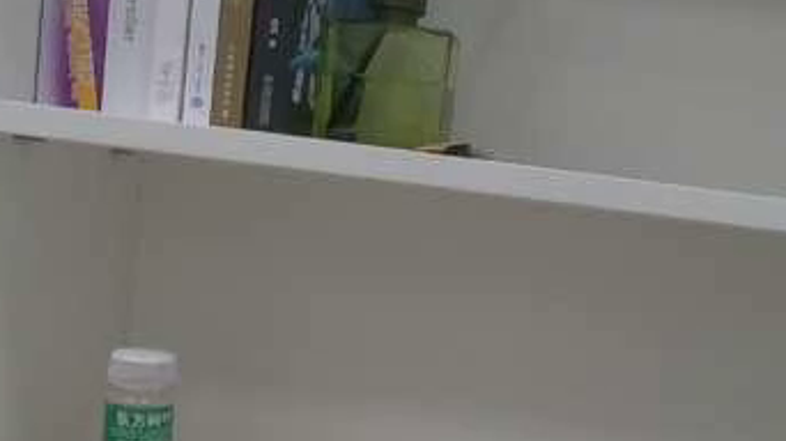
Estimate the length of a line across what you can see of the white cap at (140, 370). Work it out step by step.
Real size ≈ 3.9 cm
Opposite edges: (109, 370), (175, 370)
Size in pixels = 175 - 109 = 66 px
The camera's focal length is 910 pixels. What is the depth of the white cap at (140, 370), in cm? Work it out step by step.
Depth = focal length * real size / size in pixels = 910 * 3.9 / 66 = 53.8 cm
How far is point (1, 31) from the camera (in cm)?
52.5
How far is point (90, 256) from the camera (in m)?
0.68
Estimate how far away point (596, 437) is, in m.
0.77
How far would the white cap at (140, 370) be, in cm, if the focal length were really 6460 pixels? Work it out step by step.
Depth = focal length * real size / size in pixels = 6460 * 3.9 / 66 = 381.7 cm
